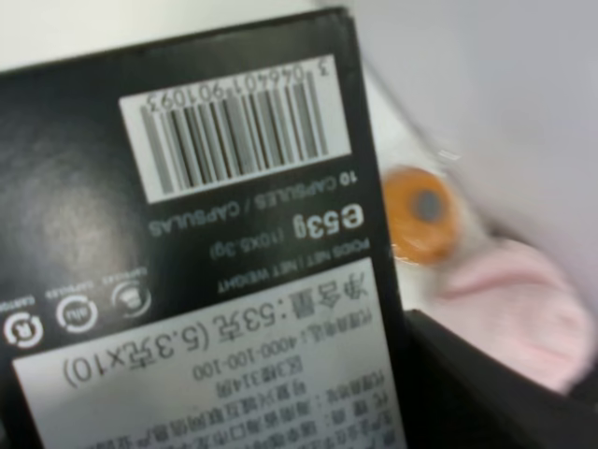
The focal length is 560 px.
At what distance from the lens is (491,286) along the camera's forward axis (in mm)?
380

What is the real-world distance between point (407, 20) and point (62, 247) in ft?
1.271

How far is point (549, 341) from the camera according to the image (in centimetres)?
36.8

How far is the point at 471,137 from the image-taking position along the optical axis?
0.422m

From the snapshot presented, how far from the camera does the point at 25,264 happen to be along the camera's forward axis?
72mm

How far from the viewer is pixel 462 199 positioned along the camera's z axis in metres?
0.400

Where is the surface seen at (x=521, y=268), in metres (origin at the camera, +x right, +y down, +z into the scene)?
(0.153, 0.028, 0.386)

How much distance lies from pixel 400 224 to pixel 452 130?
9.9cm

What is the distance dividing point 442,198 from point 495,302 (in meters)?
0.078

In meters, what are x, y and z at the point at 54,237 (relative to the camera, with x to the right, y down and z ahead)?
(-0.031, 0.001, 0.072)

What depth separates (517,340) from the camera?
14.43 inches

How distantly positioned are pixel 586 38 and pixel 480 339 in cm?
18.9

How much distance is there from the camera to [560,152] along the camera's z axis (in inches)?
14.78

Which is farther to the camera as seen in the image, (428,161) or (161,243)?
(428,161)

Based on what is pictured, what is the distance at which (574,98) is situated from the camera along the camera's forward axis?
34.7 centimetres

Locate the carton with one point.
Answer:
[186, 234]

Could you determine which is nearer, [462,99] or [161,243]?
[161,243]

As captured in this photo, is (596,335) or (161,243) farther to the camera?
(596,335)
